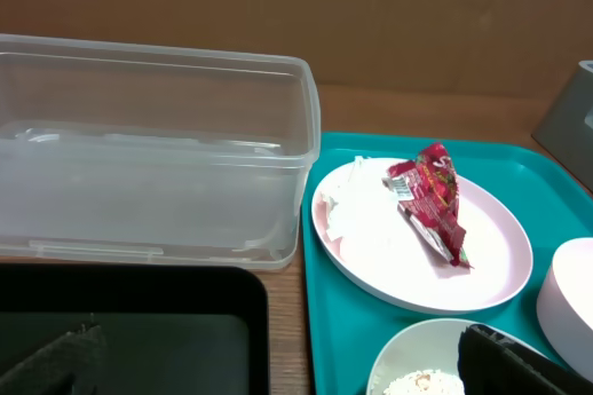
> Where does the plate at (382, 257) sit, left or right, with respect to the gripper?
right
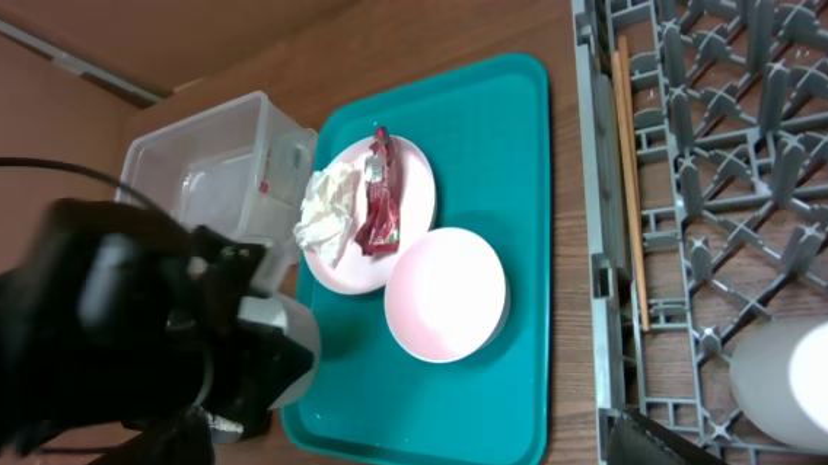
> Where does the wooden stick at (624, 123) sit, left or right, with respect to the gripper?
right
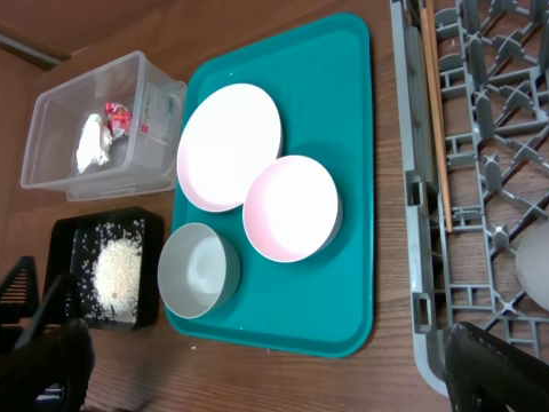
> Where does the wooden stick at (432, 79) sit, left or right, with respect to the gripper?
right
